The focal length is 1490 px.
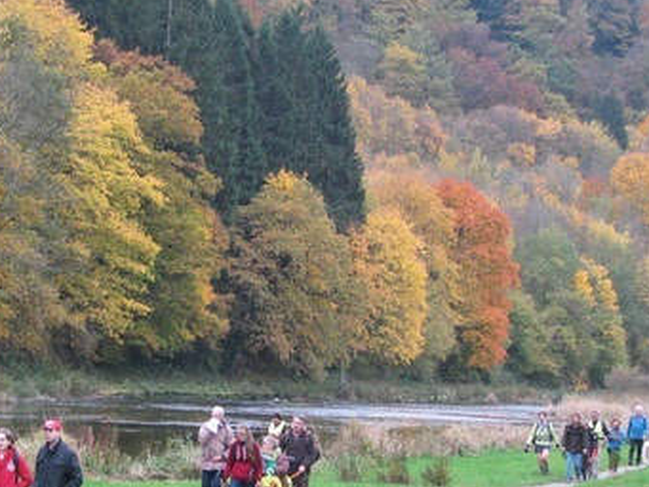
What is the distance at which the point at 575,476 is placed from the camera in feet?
123

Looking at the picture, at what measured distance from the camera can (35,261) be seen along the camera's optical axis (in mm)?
58795

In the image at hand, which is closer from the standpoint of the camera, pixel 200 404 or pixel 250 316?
pixel 200 404

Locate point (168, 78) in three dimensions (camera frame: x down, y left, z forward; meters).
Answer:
(-8.26, 7.84, 74.59)

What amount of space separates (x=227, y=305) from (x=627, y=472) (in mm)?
37999

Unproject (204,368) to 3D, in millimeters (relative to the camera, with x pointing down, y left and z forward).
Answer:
(6512, 6265, 77267)

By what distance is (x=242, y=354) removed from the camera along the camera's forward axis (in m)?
79.5

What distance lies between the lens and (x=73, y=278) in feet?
211

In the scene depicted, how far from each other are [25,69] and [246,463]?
3870cm

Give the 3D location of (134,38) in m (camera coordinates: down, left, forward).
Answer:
(-10.62, 9.89, 77.14)

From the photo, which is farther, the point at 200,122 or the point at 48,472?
the point at 200,122

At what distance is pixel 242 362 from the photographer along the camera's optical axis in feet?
261

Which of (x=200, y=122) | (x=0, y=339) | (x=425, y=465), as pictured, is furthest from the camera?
(x=200, y=122)

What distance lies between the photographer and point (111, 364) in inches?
2822

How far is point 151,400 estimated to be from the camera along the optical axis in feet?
214

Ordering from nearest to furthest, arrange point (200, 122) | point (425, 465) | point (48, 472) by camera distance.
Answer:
point (48, 472) → point (425, 465) → point (200, 122)

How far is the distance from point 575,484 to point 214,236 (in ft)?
140

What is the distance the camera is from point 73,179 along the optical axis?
6353 centimetres

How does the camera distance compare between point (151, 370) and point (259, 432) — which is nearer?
point (259, 432)

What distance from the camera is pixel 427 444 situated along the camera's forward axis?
4628cm

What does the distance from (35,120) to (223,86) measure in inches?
852

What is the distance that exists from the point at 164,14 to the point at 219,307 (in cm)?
1591

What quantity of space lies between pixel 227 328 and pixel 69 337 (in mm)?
10202
